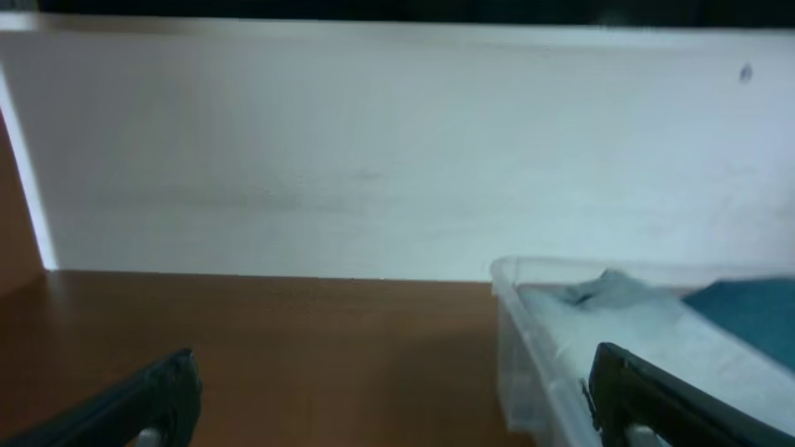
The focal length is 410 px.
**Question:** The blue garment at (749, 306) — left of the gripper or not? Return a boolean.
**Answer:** False

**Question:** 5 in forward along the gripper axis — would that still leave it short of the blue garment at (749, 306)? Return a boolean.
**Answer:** True

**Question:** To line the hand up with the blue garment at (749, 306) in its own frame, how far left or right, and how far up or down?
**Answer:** Right 11.9 in, then down 5.6 in

